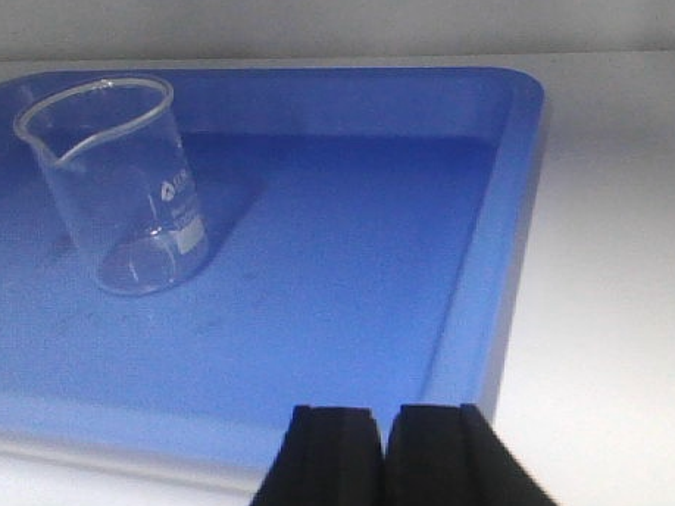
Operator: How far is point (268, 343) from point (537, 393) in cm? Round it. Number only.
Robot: 10
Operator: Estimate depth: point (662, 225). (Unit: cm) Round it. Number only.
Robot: 30
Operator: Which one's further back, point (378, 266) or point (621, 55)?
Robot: point (621, 55)
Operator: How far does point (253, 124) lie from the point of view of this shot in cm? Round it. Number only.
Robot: 42
